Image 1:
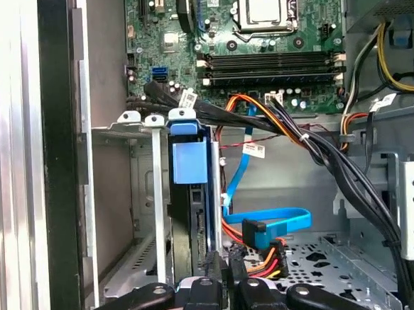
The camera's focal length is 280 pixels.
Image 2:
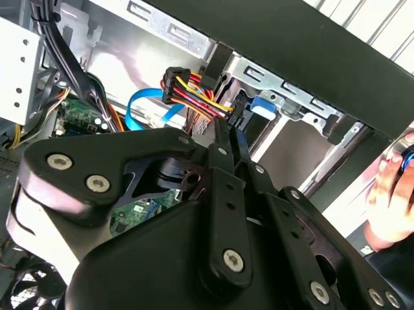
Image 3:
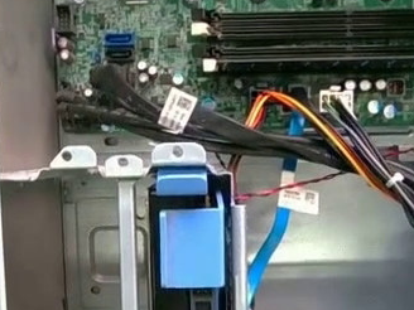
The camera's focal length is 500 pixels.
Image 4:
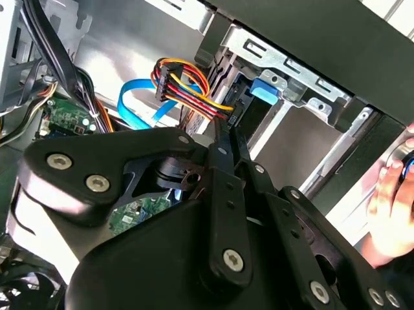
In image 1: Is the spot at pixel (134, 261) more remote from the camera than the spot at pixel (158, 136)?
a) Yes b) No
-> a
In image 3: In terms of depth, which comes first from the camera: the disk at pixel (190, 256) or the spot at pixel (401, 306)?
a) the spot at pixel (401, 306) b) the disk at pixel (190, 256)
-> b
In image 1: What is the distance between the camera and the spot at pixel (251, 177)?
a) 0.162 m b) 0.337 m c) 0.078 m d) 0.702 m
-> b
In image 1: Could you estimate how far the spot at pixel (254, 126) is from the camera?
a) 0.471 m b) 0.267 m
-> b
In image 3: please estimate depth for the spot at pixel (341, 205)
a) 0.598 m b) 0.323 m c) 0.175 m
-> b
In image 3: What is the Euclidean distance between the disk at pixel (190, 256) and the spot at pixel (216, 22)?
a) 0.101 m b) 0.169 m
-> b
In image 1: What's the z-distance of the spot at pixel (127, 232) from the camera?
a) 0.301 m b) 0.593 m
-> a
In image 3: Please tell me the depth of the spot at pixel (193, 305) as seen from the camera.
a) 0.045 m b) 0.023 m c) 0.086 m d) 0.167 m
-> d
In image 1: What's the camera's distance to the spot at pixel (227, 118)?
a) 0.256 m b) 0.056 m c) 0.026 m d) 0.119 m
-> a
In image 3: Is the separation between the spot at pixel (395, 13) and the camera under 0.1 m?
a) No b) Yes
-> a
